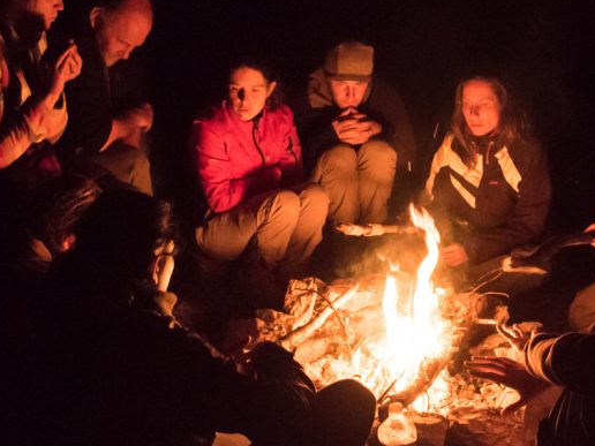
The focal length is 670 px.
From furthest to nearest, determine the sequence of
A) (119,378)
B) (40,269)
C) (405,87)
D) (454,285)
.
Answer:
(405,87), (454,285), (40,269), (119,378)

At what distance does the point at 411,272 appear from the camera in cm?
518

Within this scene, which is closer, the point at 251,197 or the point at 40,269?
the point at 40,269

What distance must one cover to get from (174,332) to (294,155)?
3.64 m

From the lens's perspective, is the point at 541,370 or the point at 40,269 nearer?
the point at 541,370

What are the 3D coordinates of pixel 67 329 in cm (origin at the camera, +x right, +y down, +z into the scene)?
(-79, 38, 254)

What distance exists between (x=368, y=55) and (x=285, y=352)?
137 inches

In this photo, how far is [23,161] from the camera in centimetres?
447

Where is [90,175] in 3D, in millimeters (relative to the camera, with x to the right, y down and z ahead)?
(-1342, -312, 4776)

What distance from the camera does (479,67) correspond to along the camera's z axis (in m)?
7.90

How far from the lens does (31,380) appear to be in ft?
8.47

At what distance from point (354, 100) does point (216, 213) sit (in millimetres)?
1633

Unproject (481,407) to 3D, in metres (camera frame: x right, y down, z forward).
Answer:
(1.14, 1.15, 4.02)

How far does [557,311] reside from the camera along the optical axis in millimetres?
5243

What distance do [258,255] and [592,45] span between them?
4622 mm

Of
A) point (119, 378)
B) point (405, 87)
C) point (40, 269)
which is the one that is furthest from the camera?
point (405, 87)

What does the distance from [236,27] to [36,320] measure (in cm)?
568

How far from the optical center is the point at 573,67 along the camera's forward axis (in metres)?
7.41

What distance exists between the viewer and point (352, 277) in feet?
18.5

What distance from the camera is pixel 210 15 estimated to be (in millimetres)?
7554

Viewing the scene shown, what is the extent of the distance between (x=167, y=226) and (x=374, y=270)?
3315mm

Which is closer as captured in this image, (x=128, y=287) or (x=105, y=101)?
(x=128, y=287)

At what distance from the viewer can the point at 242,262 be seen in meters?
5.72
